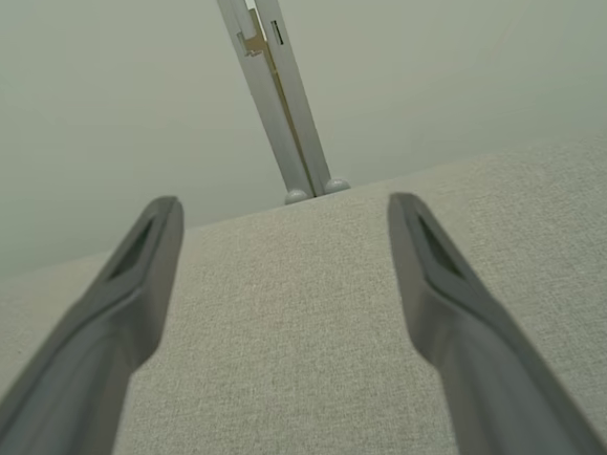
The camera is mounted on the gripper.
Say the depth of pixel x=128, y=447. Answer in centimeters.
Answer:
30.9 cm
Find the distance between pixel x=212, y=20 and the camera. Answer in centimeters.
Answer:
69.2 cm
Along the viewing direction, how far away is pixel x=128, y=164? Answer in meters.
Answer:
0.808 m
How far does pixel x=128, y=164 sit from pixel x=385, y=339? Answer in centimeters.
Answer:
61.0 cm
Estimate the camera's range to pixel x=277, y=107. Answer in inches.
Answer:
29.9 in
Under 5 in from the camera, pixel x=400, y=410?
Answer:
No
